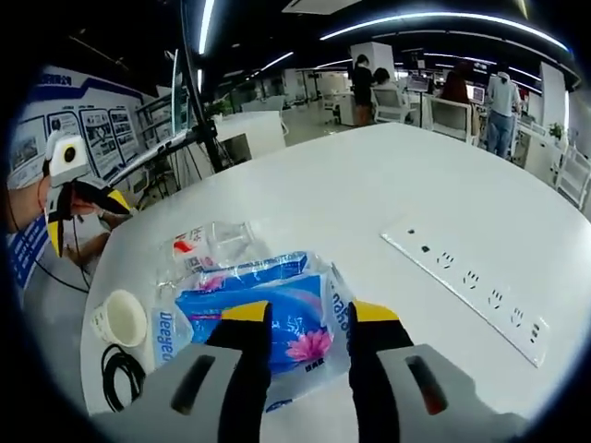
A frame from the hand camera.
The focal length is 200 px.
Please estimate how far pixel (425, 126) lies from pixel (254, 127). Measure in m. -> 2.84
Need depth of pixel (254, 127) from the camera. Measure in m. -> 1.73
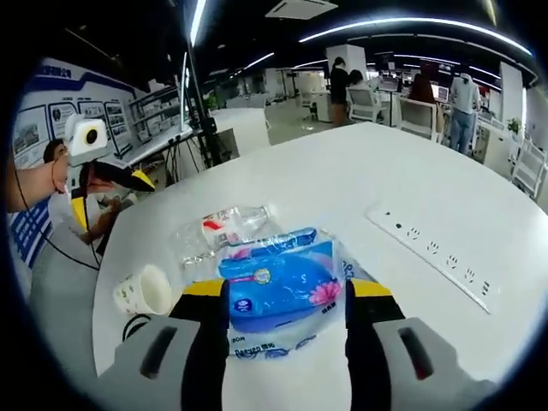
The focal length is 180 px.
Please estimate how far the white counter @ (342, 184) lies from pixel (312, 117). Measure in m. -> 4.47
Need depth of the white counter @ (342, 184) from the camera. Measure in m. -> 0.37
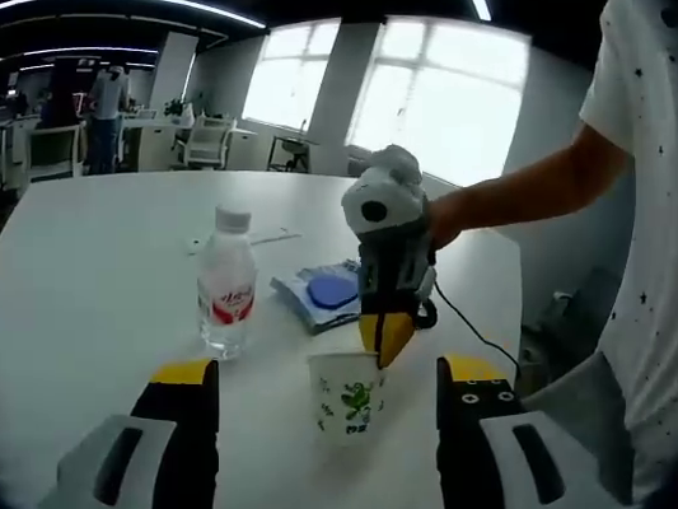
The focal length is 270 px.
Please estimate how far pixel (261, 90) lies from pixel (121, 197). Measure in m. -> 4.12
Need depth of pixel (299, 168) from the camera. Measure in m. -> 3.22
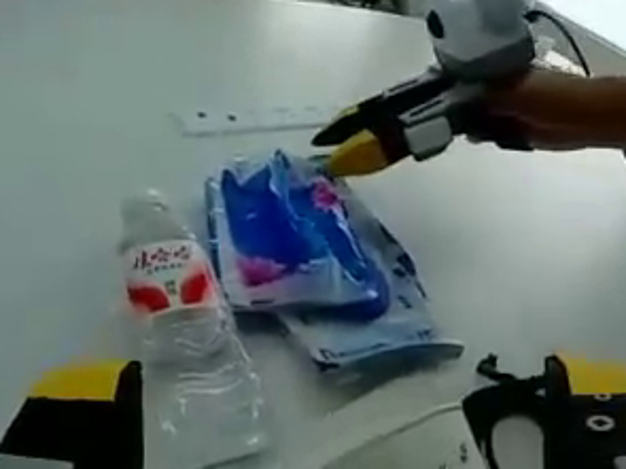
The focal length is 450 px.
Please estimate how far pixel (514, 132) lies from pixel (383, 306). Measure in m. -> 0.17
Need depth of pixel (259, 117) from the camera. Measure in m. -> 0.49
